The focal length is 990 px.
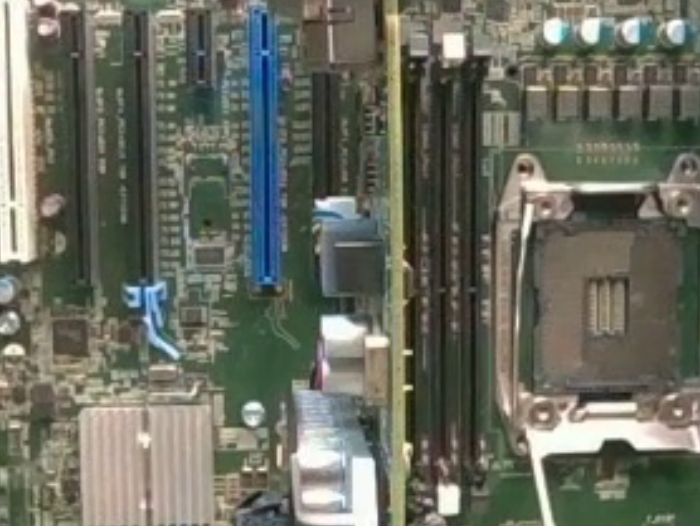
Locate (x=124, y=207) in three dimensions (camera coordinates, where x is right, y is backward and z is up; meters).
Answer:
(-0.075, -0.327, 0.019)

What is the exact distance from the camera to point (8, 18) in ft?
1.01

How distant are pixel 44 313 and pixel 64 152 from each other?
55 mm

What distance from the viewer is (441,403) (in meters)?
0.34

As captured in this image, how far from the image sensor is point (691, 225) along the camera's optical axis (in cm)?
34.4

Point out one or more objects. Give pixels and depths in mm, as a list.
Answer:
- gpu [338, 502]: 126 mm
- motherboard [167, 255]: 331 mm

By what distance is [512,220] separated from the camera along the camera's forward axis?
338 millimetres

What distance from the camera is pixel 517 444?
1.131 ft

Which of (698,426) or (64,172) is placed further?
(698,426)

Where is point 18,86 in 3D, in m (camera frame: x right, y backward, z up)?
(-0.106, -0.311, 0.057)

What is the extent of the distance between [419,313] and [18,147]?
0.14m

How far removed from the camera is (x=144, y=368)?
13.16 inches

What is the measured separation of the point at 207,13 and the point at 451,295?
124 millimetres

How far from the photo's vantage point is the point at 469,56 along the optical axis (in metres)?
0.32

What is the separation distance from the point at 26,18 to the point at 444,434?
0.20m

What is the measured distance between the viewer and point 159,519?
33.5 cm
